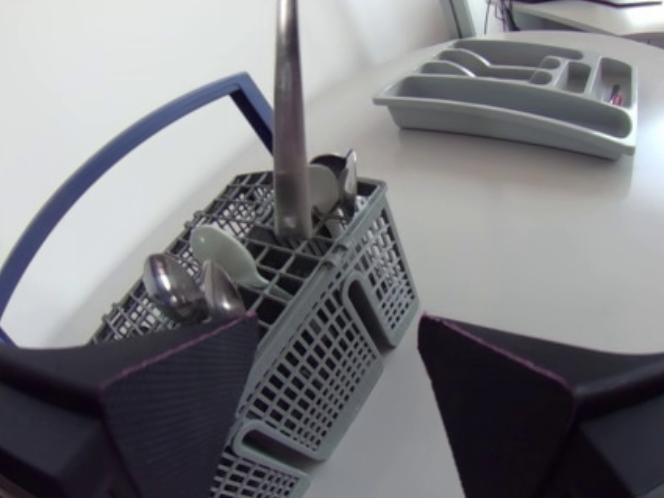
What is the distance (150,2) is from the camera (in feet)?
1.506

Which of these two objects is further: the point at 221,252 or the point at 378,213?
the point at 378,213

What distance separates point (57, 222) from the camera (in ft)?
0.416

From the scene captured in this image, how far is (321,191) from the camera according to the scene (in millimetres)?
195

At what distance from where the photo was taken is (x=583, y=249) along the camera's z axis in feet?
0.798

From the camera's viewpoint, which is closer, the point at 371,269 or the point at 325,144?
the point at 371,269

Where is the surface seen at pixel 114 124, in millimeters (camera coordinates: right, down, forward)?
(-374, -209, 497)

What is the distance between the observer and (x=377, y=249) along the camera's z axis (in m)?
0.212

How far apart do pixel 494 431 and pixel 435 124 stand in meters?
0.445

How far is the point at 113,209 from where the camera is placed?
0.536m

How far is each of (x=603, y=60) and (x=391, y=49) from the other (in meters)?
0.675

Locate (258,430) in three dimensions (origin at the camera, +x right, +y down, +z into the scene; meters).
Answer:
(-0.037, 0.090, 0.157)

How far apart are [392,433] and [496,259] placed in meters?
0.163

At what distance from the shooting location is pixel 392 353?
0.840ft

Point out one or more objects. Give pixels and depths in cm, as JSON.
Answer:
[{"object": "basket", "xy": [321, 317], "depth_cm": 18.3}, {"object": "tray", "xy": [494, 124], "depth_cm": 37.2}]

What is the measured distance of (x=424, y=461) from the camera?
18.9cm

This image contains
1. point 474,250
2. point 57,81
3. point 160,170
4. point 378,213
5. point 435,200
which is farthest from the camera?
point 160,170

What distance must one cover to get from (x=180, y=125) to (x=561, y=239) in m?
0.620
